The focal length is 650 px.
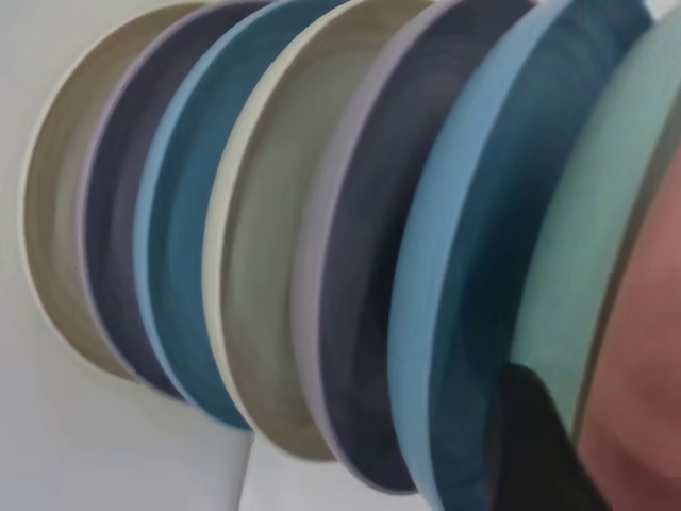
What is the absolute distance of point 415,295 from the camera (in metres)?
0.169

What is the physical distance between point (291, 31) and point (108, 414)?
207 mm

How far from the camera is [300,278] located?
0.193 m

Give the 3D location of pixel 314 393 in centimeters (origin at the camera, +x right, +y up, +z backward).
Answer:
(-1.0, -3.9, -19.7)

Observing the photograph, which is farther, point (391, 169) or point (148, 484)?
point (148, 484)

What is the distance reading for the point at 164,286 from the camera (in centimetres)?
23.2

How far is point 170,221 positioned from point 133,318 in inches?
2.18

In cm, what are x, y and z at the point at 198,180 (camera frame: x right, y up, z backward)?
(-5.4, 3.0, -23.5)

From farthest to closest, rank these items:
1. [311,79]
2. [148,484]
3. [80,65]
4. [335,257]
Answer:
1. [148,484]
2. [80,65]
3. [311,79]
4. [335,257]

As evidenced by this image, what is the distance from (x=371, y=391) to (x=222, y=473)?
225mm

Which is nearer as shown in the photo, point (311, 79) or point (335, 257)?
point (335, 257)

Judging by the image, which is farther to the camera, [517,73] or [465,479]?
[465,479]

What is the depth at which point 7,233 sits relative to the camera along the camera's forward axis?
272 millimetres

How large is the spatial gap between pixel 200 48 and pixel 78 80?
51mm

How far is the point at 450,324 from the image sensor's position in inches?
6.78

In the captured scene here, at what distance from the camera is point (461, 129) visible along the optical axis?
171mm

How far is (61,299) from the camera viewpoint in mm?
279

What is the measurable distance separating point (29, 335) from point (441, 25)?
0.709ft

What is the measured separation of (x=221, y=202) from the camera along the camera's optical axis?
0.680 feet

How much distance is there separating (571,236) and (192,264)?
0.141 m

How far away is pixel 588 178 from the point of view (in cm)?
15.1

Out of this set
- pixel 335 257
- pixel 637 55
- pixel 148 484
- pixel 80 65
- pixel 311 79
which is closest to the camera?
pixel 637 55

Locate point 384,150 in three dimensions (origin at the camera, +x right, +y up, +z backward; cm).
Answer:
(1.1, 3.4, -19.9)
